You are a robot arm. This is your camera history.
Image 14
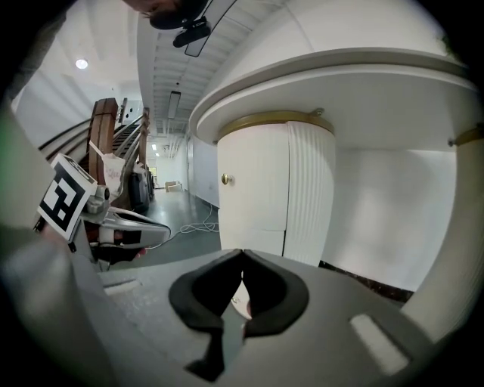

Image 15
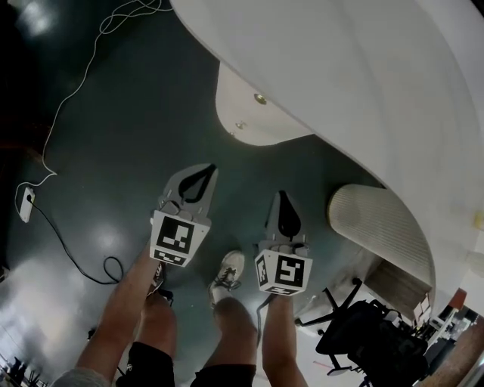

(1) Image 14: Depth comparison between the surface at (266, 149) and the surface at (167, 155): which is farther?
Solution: The surface at (167, 155).
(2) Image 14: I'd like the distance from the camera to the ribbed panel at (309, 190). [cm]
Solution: 22.4 cm.
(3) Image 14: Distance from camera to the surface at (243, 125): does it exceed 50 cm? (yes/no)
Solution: No.
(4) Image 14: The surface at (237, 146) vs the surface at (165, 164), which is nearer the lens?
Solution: The surface at (237, 146).
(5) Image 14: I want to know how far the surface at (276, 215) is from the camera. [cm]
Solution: 23.8 cm.
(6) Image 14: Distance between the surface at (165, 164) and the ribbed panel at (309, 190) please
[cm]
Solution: 529.3 cm.
